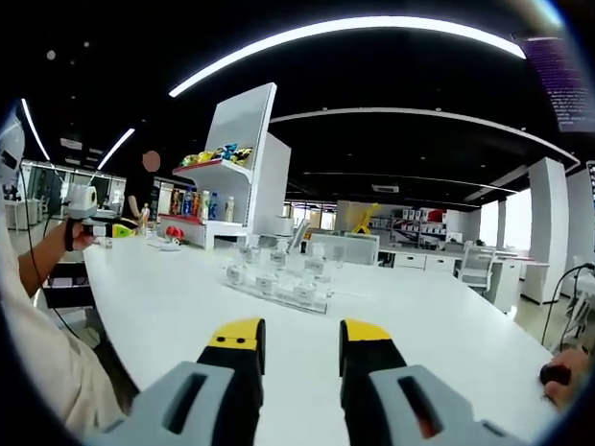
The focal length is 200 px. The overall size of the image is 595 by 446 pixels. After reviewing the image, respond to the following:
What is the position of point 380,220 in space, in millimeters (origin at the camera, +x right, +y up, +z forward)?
(2365, 83, 5458)

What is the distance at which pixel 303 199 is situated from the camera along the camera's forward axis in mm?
5544

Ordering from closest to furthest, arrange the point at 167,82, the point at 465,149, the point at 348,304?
the point at 348,304 < the point at 167,82 < the point at 465,149

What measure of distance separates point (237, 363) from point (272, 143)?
12.535 ft

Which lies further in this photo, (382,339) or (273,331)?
(273,331)

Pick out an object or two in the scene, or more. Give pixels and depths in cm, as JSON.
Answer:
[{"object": "table", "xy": [181, 309], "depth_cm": 35.1}]

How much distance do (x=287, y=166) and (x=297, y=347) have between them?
13.138 feet

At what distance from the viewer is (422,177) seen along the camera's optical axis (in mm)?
4373

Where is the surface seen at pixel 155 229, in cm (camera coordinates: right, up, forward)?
(-105.6, -5.0, 124.7)

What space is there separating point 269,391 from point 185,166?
162.7 cm

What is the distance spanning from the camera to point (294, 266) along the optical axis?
0.530 metres

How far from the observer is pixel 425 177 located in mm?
4335

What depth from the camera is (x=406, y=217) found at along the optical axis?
5148 mm

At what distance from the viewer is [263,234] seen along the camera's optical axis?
130.98 inches

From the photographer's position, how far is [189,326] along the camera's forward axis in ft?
0.965

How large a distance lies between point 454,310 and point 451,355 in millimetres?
278

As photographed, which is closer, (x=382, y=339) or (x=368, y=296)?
(x=382, y=339)

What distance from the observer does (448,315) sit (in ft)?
1.313
